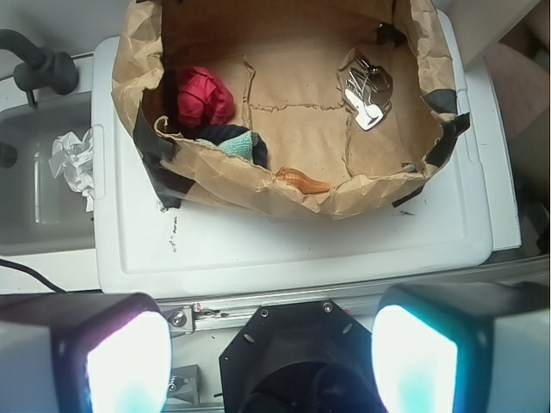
[request] Check whether the distance from the camera to the white lid at x=301, y=250 exceeds 160 millimeters.
[reply] yes
[request] The silver keys at x=368, y=95 to the white lid at x=301, y=250, how far in mm? Leave out the unit.
[reply] 178
[request] In the actual world, the point at x=386, y=251 is how far from the point at x=369, y=268 in mm? Leave out the unit.
[reply] 25
[request] am i right that the point at x=43, y=23 is further from camera than the point at x=525, y=106
[reply] no
[request] distance from camera to the silver keys at x=368, y=95 in mm? Leave out the unit.
[reply] 295
[request] I'm checking: the point at x=238, y=312 further than 510 millimeters from the camera?
[reply] no
[request] What is the depth value of the point at x=225, y=212 in mm? Leave out the unit.
[reply] 290
